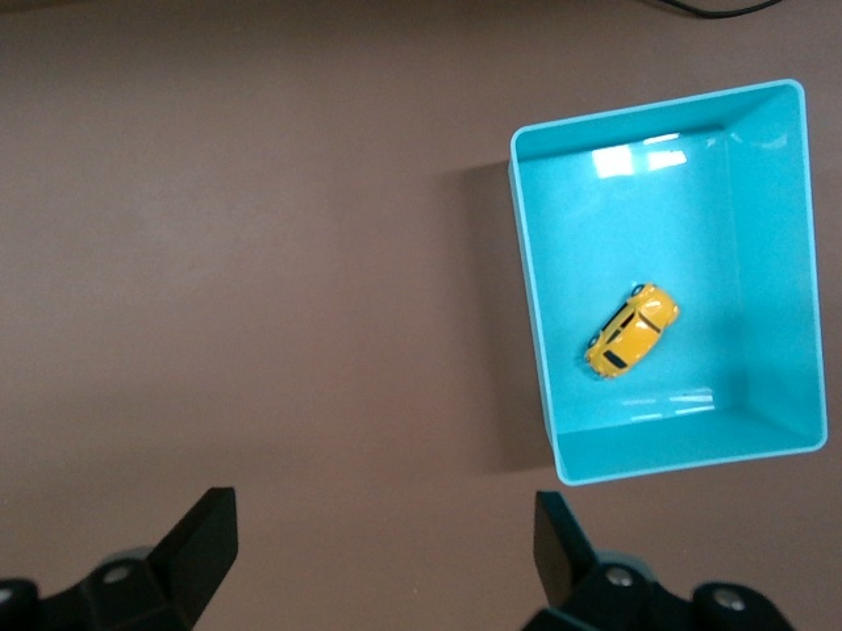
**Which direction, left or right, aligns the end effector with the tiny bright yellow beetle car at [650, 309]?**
right

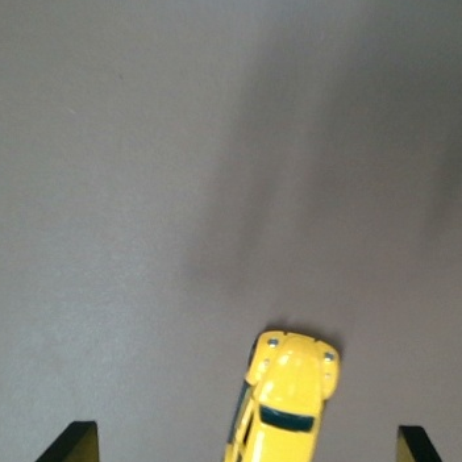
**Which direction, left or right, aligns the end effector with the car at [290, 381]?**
right

